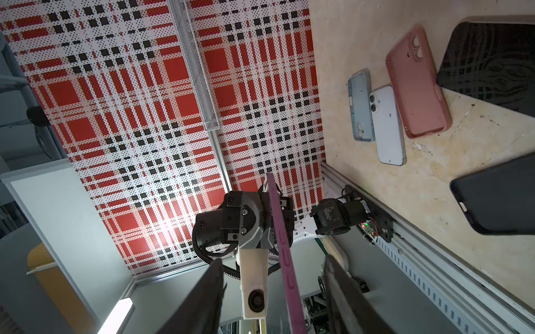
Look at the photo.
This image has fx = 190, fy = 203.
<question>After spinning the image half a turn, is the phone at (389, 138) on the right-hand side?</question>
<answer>no</answer>
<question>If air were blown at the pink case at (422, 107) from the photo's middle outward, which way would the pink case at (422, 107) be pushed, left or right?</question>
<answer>right</answer>
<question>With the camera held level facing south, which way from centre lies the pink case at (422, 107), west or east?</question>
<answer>west</answer>
